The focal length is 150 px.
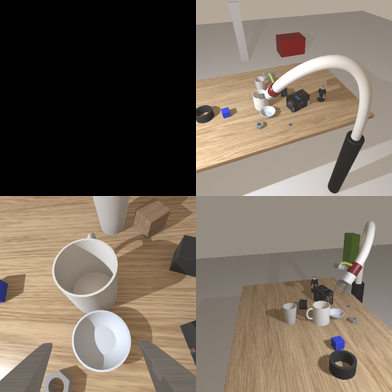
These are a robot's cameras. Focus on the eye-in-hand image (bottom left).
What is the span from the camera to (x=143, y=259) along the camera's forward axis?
29.6cm

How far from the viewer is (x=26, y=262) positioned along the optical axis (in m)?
0.329

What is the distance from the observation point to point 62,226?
1.156 ft

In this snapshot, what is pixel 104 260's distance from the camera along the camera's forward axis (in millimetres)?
241

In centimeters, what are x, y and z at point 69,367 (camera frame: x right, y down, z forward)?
(-4.8, 12.3, 24.4)

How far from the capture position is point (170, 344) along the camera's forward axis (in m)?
0.240

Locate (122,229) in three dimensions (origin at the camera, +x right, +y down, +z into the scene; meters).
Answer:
(0.054, -0.142, 0.327)

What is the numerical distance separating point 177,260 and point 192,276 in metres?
0.051

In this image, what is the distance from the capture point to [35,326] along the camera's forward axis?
275mm

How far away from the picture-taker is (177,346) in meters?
0.237

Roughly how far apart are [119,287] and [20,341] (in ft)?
0.694

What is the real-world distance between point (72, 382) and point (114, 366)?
80 mm

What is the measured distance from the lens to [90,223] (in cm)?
34.4

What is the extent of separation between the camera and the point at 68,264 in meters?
0.235

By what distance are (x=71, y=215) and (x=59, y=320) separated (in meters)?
0.257

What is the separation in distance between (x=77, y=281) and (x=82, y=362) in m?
0.147

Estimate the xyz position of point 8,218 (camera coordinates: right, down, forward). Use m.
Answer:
(-0.241, -0.203, 0.386)
